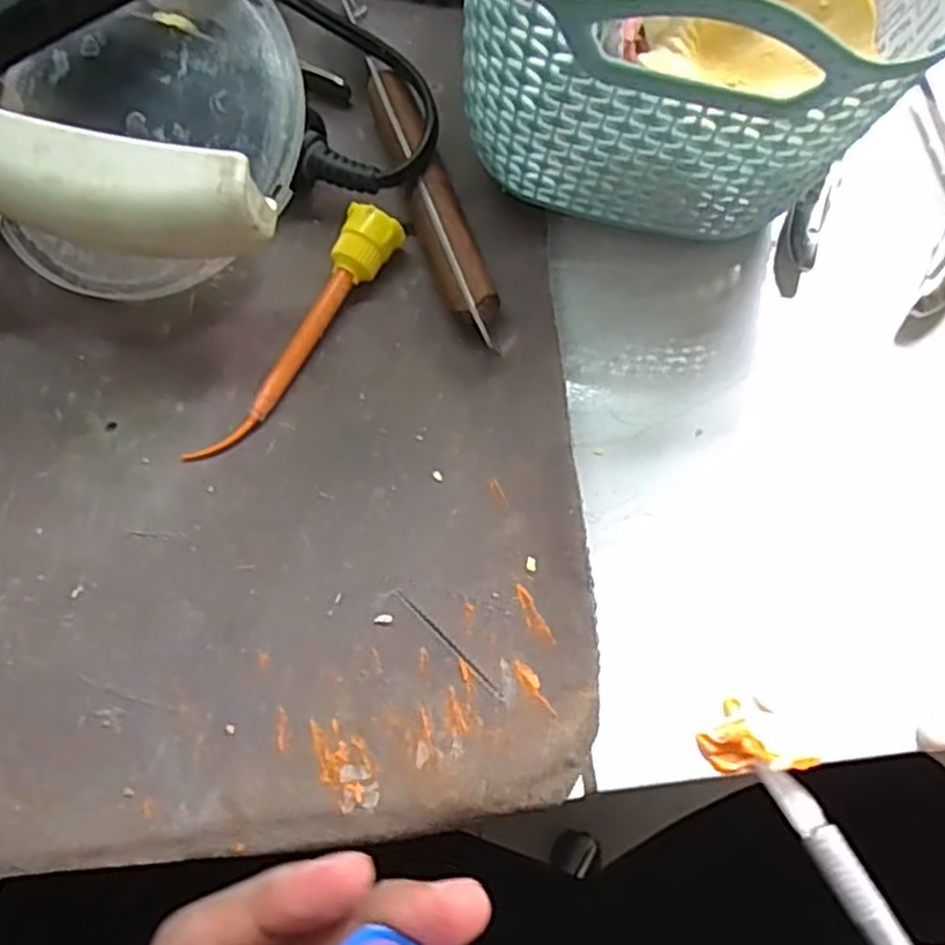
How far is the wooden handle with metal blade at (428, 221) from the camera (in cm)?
23.8
